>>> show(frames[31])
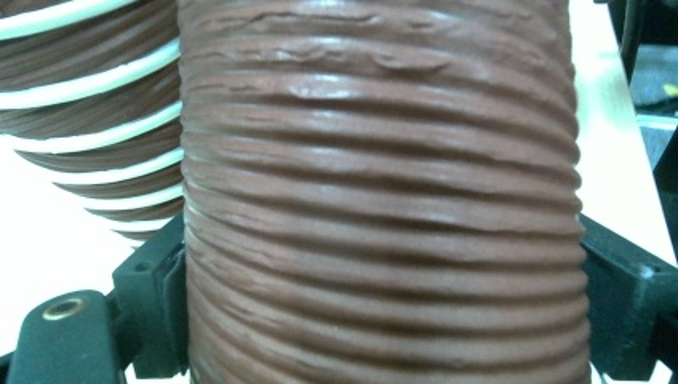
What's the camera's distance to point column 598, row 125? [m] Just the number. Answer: 0.239
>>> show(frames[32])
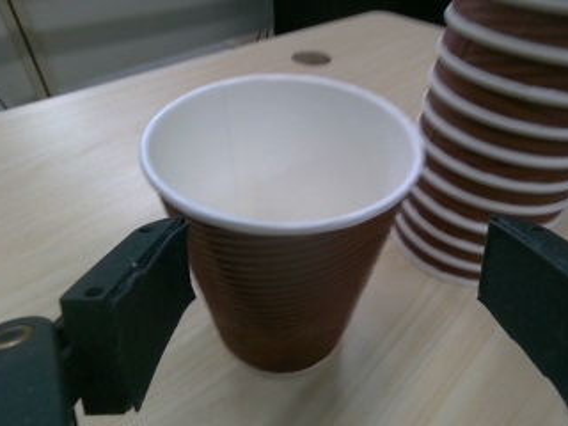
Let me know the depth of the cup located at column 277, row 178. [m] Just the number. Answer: 0.183
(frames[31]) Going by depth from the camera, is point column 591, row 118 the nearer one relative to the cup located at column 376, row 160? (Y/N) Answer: N
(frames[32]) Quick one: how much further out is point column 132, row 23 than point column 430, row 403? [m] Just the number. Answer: 1.119
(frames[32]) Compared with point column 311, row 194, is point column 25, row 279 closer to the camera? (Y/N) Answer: N
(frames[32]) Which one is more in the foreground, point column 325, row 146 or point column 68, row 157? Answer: point column 325, row 146
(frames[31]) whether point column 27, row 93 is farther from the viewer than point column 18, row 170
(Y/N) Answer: N
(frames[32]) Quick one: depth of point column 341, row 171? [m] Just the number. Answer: 0.172
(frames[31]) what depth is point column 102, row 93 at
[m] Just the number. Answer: 0.087
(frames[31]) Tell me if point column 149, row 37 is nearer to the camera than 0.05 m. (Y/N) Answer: N
